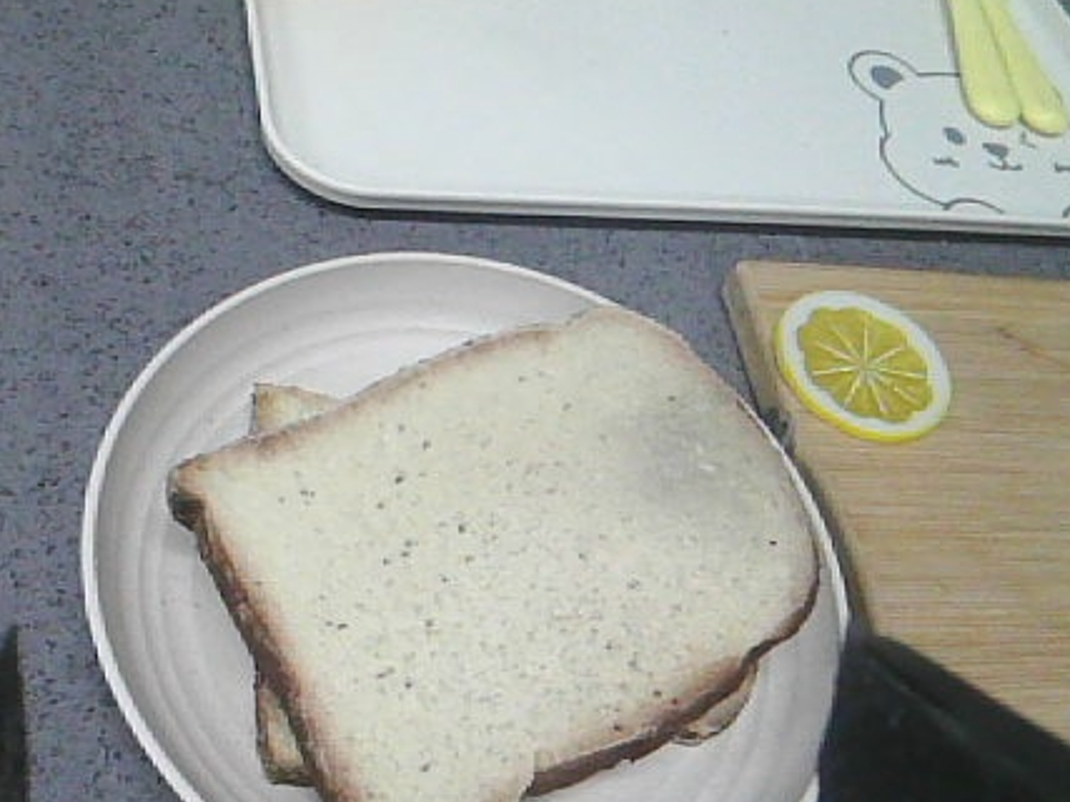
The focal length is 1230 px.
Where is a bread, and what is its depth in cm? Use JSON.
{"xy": [494, 572], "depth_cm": 28.3}
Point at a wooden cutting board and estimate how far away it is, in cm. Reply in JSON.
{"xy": [1033, 542], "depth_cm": 36.9}
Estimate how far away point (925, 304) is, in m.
0.419
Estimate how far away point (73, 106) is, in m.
0.407
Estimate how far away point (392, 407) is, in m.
0.299
